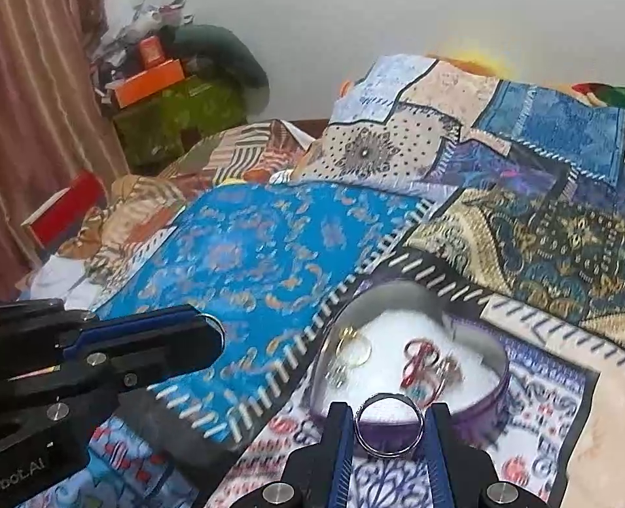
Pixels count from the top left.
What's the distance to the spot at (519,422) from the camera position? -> 17.8 centimetres
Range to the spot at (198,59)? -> 147.3 centimetres
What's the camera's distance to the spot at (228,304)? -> 28.2 centimetres
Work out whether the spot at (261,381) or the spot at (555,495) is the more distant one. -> the spot at (261,381)
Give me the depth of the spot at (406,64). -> 71.3 centimetres
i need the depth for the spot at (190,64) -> 145.2 centimetres
